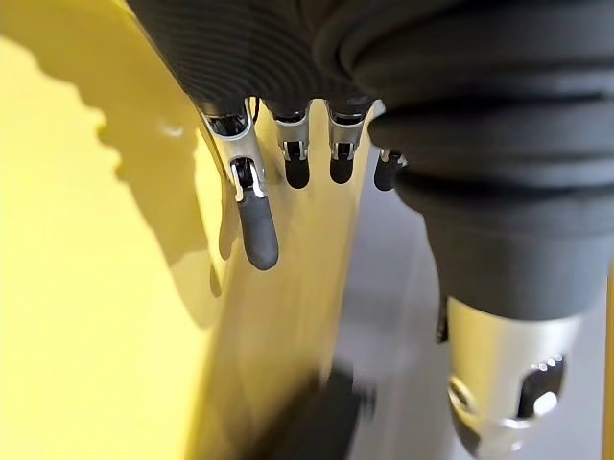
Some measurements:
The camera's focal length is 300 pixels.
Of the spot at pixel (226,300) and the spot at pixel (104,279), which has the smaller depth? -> The spot at pixel (104,279)
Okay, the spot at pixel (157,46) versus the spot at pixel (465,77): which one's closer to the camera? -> The spot at pixel (465,77)
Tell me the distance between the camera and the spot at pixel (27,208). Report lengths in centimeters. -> About 8.6 cm
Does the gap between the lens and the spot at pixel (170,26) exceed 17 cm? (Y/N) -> N
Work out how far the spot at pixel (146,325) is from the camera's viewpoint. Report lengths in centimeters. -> About 12.4 cm
